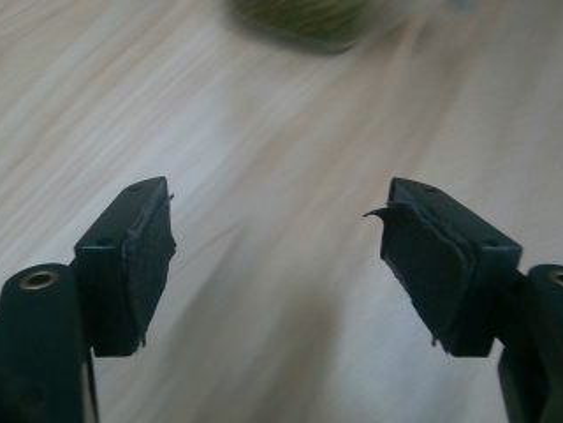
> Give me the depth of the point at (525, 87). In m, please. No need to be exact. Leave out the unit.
0.19
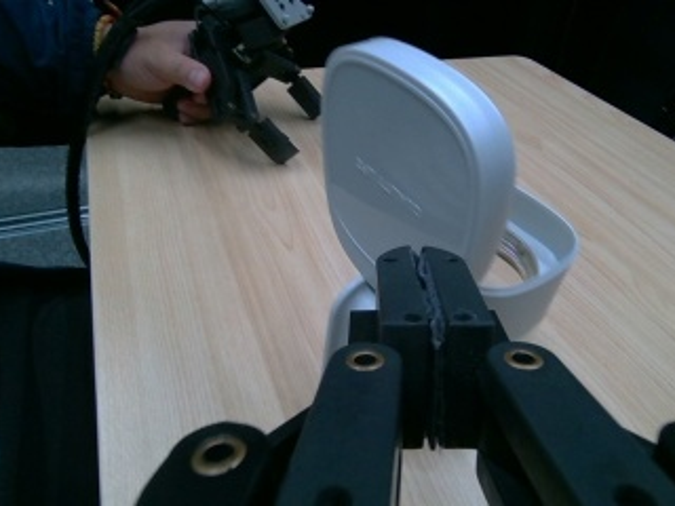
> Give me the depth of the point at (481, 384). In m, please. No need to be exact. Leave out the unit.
0.07
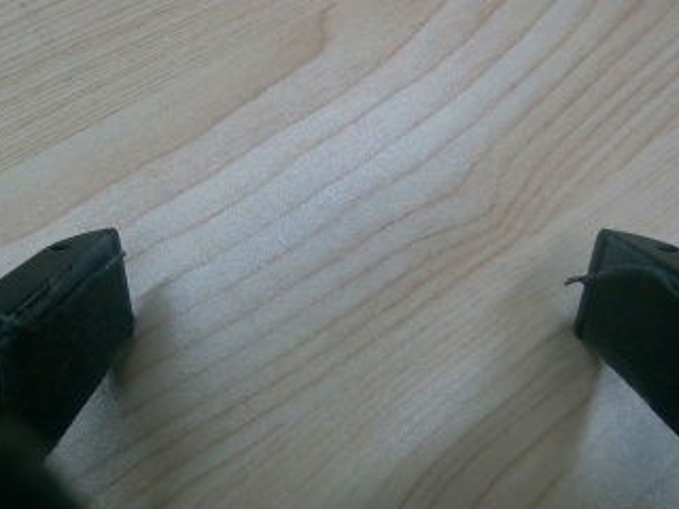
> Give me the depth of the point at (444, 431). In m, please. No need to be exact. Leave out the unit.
0.09
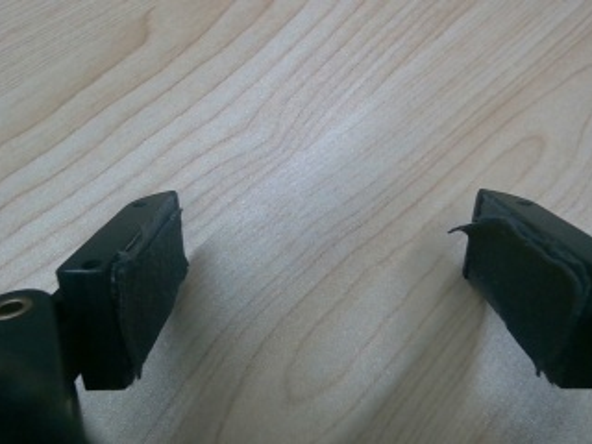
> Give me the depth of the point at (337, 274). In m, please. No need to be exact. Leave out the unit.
0.11
